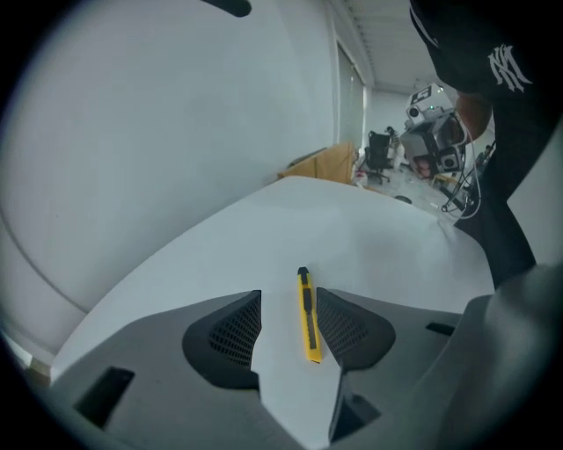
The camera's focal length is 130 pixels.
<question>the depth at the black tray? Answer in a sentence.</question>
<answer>I don't see the black tray anywhere in the frame.</answer>
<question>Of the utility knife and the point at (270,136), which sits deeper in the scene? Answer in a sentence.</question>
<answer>Of the utility knife and the point at (270,136), the more distant from the viewpoint is the point at (270,136).</answer>
